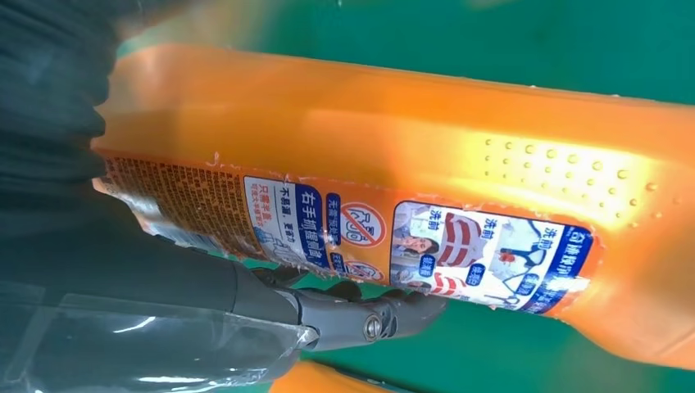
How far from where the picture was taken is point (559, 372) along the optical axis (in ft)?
0.659

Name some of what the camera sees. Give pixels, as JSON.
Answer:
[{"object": "label", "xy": [343, 226]}]

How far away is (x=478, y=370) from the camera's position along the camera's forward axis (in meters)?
0.217

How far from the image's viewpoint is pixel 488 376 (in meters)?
0.216

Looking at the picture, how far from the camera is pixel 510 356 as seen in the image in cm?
20.9

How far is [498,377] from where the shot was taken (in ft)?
0.701
